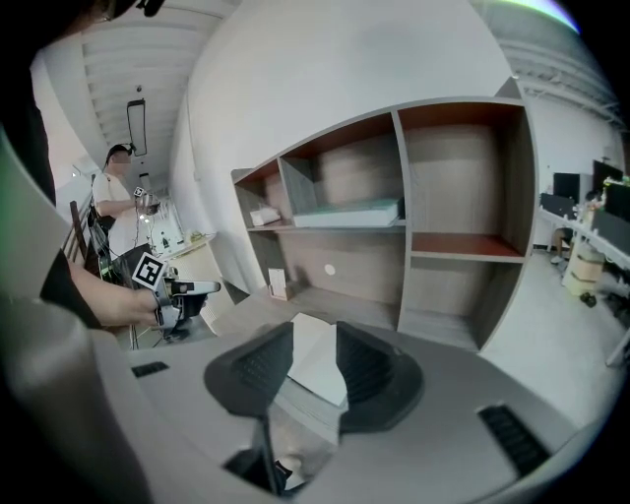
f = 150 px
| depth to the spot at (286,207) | 61.9 cm |
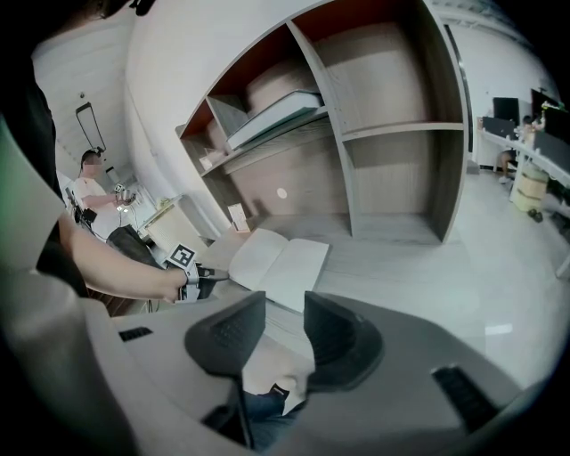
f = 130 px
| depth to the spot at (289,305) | 27.8 cm |
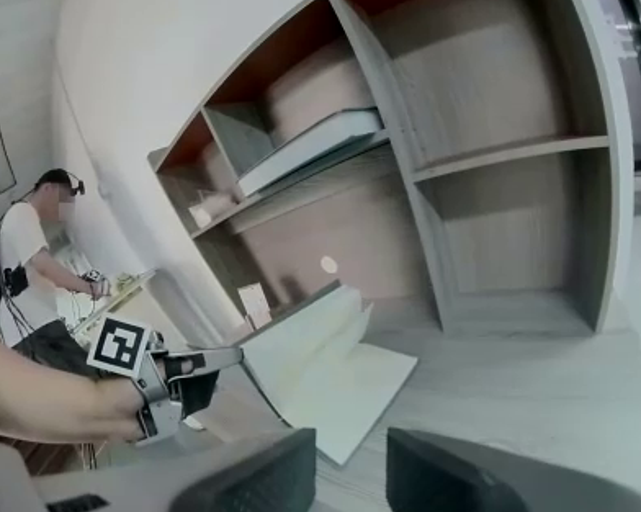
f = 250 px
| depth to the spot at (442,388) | 29.4 cm |
